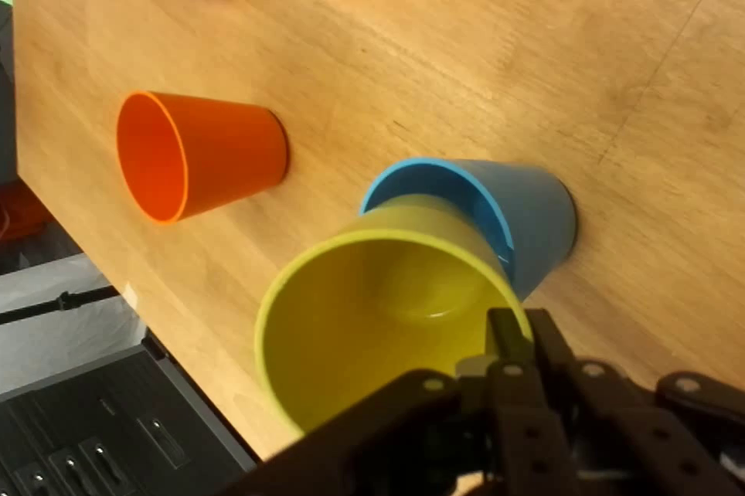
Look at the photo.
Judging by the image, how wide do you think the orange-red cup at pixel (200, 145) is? 65mm
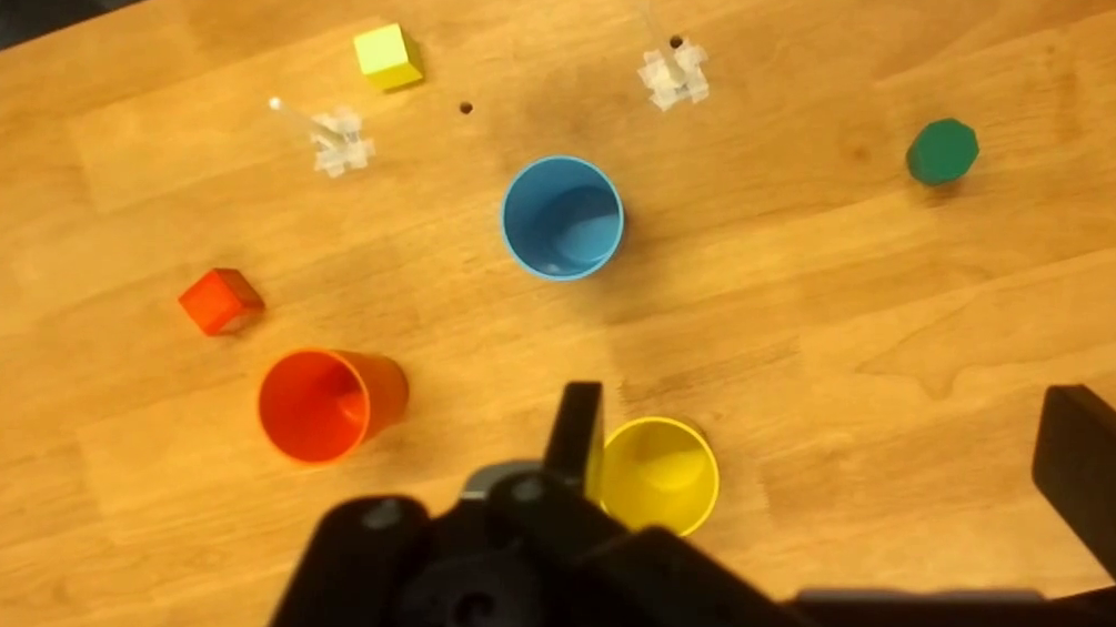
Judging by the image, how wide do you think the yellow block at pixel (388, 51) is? 42mm
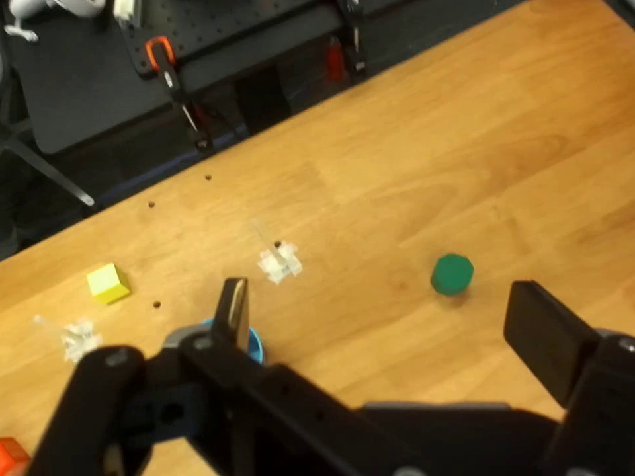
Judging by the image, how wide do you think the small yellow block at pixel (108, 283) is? 41mm
